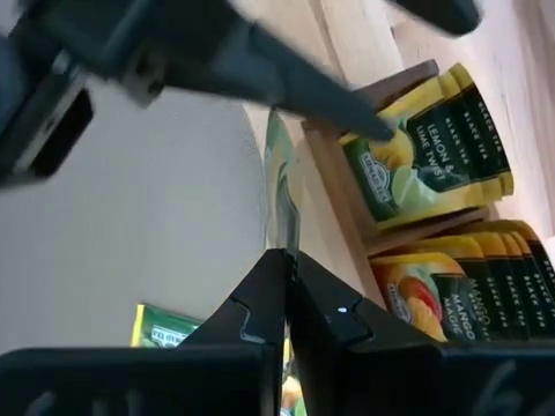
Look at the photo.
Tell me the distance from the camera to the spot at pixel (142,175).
about 28.1 cm
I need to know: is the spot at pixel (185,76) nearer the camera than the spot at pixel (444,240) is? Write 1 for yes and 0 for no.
1
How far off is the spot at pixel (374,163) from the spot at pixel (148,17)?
about 17.3 cm
